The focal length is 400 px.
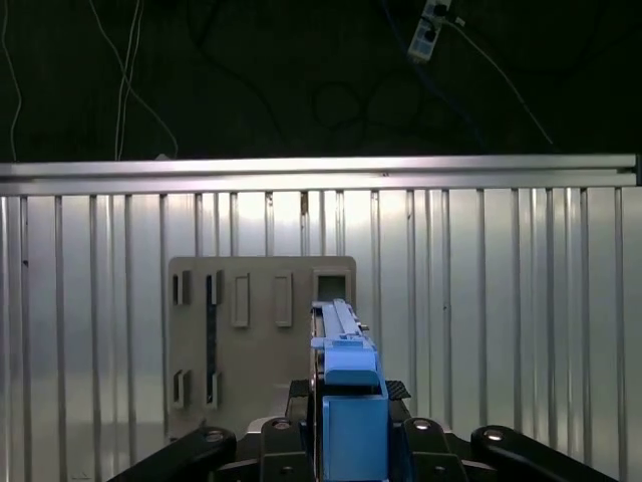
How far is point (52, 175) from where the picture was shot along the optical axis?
448mm

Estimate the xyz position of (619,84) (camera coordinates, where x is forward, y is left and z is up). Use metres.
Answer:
(1.284, -0.981, 0.524)

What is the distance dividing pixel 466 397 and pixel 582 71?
4.293 ft

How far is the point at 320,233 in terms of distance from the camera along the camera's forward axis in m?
0.452

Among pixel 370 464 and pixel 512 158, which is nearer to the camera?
pixel 370 464

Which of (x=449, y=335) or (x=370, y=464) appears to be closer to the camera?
(x=370, y=464)

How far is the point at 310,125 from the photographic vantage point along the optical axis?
127.5 centimetres

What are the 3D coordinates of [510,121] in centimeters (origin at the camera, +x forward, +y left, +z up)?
(127.9, -61.9, 40.3)

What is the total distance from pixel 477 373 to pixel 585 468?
385 mm

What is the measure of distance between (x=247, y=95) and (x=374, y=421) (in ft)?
4.254

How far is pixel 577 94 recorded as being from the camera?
4.206ft

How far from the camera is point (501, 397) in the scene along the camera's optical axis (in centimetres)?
45.2

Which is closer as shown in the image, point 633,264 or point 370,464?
point 370,464

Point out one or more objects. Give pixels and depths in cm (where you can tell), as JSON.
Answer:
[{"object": "disk", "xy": [335, 320]}, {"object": "fixture", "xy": [250, 341], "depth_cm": 44.0}]

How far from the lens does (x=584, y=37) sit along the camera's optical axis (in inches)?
50.50

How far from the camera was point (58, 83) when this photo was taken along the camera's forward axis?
1.291 meters

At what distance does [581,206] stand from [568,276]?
8.3cm

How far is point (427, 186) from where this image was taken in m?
0.451
